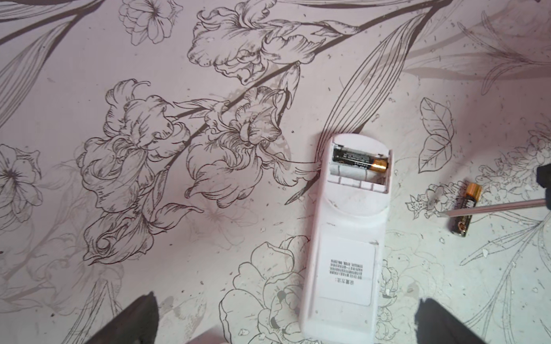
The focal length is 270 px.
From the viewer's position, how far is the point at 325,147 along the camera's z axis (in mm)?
229

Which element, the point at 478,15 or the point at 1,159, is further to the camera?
the point at 478,15

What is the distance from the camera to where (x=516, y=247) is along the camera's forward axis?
217mm

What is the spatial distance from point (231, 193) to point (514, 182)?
0.25 metres

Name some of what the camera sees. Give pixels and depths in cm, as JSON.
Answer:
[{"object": "white remote control", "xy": [348, 238], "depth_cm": 20.3}, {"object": "batteries", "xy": [360, 160], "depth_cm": 21.6}]

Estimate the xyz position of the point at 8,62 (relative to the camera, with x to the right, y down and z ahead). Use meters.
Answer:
(-0.231, -0.089, 0.236)

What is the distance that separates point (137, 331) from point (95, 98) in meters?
0.21

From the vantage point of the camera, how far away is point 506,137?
23.2 cm

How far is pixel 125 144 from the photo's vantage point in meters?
0.23

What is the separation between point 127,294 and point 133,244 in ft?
0.11

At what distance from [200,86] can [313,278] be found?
0.18m

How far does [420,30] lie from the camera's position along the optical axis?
24.8cm

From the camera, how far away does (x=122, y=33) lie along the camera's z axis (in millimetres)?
243

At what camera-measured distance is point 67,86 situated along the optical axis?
0.766 feet

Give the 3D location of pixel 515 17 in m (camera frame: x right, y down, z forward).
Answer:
(0.240, -0.144, 0.252)

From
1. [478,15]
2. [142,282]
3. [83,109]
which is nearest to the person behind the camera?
[142,282]

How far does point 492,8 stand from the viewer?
253 millimetres
